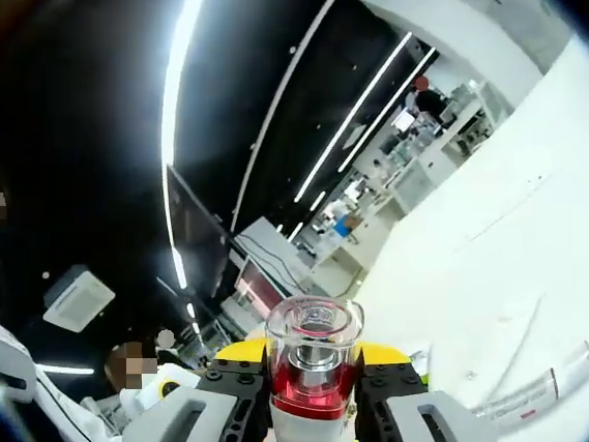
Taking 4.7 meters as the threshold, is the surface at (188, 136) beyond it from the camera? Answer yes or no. No.
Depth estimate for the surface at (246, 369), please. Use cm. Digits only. 7.0
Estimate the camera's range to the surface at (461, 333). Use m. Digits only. 0.207
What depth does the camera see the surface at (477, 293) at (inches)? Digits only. 9.2
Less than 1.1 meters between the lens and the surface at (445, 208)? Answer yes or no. Yes.
